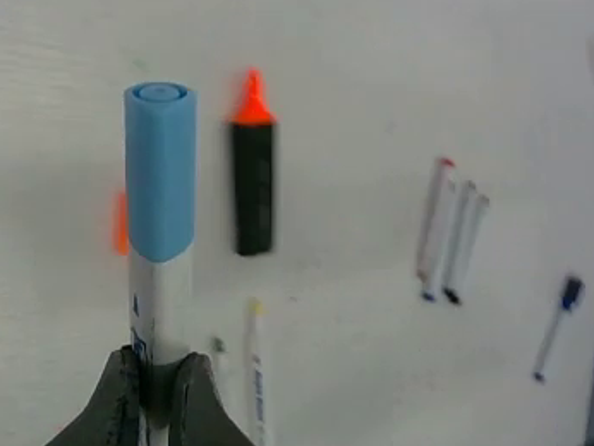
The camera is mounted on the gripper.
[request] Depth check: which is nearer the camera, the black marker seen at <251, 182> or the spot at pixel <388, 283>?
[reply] the black marker seen at <251, 182>
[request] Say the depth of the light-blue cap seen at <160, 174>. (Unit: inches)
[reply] 4.2 in
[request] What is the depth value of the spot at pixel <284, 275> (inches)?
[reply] 15.8 in
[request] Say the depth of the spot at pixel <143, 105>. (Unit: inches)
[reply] 4.0 in
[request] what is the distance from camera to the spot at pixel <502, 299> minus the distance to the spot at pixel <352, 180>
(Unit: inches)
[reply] 6.3 in
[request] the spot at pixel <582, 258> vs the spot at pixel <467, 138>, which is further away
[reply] the spot at pixel <582, 258>
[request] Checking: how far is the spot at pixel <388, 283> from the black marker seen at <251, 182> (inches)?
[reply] 6.3 in
